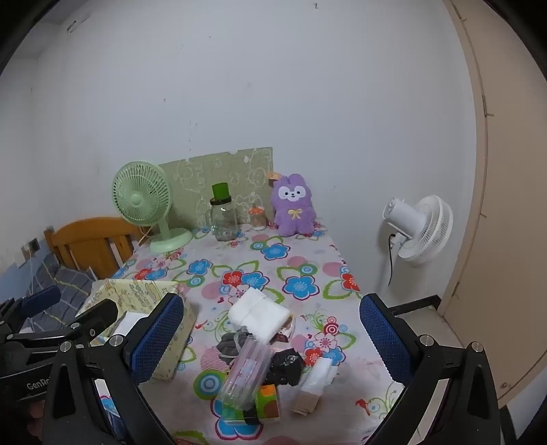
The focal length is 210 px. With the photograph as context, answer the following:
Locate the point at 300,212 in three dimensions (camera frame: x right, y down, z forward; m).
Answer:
(0.092, -0.070, 0.664)

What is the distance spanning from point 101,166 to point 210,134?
554 mm

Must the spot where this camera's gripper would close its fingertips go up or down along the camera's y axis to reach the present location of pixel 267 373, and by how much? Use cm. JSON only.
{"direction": "down", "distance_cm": 15.2}

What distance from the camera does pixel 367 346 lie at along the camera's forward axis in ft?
0.94

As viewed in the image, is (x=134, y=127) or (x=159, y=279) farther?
(x=134, y=127)

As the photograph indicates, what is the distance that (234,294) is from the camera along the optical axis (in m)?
0.45

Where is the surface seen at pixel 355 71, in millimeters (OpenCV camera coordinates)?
(315, -610, 567)

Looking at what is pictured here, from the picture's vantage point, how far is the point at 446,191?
762 mm

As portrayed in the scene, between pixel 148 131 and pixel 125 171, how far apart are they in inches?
10.39

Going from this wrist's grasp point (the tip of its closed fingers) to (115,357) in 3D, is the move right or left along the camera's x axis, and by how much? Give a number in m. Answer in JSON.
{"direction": "left", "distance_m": 0.058}

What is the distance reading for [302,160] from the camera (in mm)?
725

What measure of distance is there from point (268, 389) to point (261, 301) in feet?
0.48

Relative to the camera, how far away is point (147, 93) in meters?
0.58

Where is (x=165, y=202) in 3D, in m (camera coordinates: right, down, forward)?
(-0.324, -0.097, 0.579)

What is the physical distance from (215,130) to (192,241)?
1.334 ft

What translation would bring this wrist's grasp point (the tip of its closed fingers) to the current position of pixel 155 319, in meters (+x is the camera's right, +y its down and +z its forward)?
(-0.053, 0.001, -0.052)

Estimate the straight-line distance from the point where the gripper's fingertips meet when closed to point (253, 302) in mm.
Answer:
226

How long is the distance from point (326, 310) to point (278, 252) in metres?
0.25

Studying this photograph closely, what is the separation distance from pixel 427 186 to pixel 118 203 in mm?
1236

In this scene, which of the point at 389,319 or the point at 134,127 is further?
the point at 134,127

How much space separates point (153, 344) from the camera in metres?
0.07

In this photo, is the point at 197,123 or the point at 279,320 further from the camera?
the point at 197,123

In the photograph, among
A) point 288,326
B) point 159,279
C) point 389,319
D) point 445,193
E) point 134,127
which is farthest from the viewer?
point 445,193

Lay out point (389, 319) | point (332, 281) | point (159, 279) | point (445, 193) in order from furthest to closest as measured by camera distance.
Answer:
point (445, 193) → point (159, 279) → point (332, 281) → point (389, 319)

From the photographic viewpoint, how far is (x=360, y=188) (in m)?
0.77

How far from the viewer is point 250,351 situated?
24.7cm

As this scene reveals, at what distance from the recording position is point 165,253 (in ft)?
2.13
